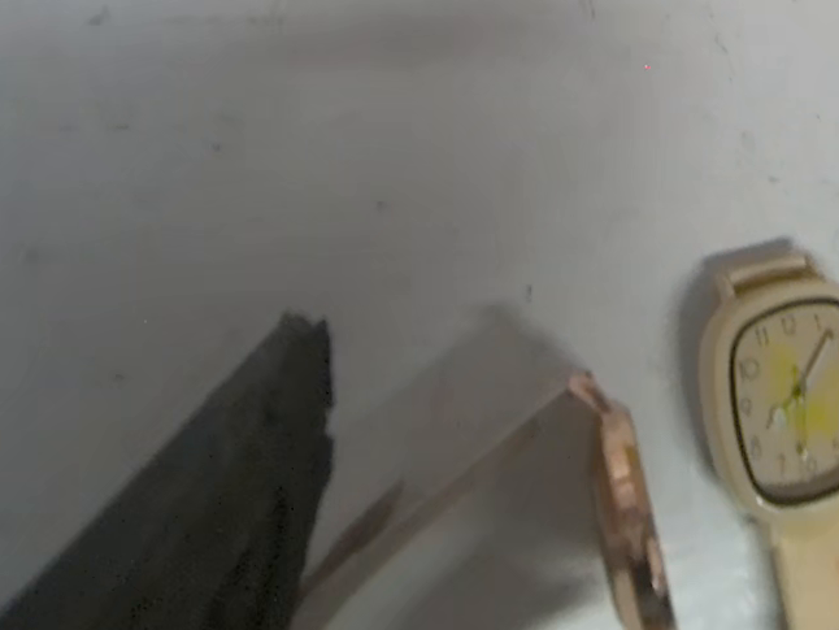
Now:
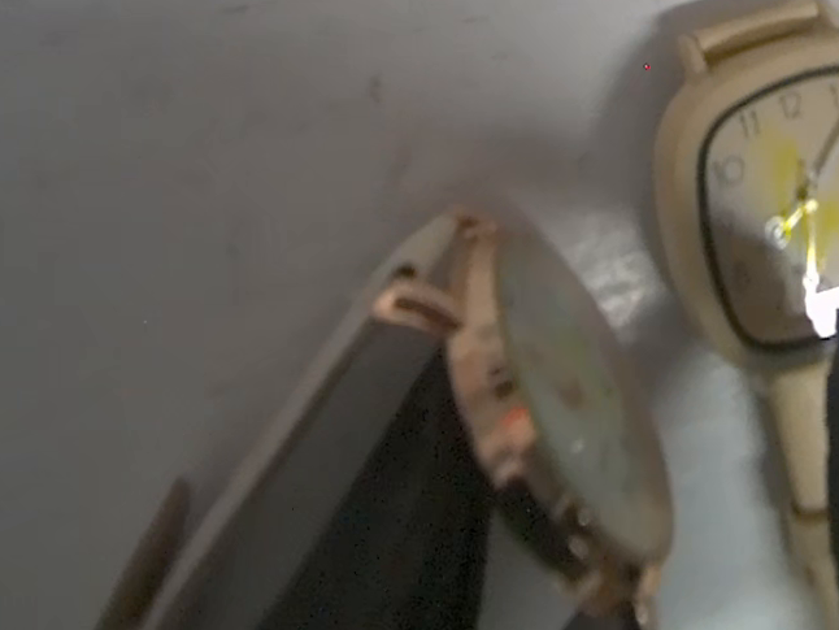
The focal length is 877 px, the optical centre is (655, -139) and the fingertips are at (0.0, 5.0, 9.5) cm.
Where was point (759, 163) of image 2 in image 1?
[767, 364]
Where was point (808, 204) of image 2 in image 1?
[800, 400]
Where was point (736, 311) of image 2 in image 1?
[755, 473]
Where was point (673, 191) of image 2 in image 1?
[711, 380]
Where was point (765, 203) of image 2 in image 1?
[772, 395]
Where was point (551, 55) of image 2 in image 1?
[635, 277]
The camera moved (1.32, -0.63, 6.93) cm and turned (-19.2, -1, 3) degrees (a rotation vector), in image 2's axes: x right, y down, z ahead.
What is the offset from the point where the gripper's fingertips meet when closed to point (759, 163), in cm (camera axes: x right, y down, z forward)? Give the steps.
In image 1: (767, 364)
Lens distortion: small, but non-square pixels can throw off triangulation
Depth: about 9.9 cm
Right of the camera: about 1.2 cm
Down from the camera: about 3.2 cm
From the fingertips = (right, down, depth) - fingertips = (1.2, 3.2, 9.9) - (0.0, 5.0, 9.5) = (1.2, -1.8, 0.4) cm
Would the fingertips close on that exact spot? maybe
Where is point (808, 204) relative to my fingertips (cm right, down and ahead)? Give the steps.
In image 1: (800, 400)
Lens distortion: small, but non-square pixels can throw off triangulation
Depth: about 10.1 cm
Right of the camera: about 1.8 cm
Down from the camera: about 3.7 cm
From the fingertips = (right, down, depth) - fingertips = (1.8, 3.7, 10.1) - (0.0, 5.0, 9.5) = (1.8, -1.3, 0.6) cm
Would the fingertips close on that exact spot? maybe
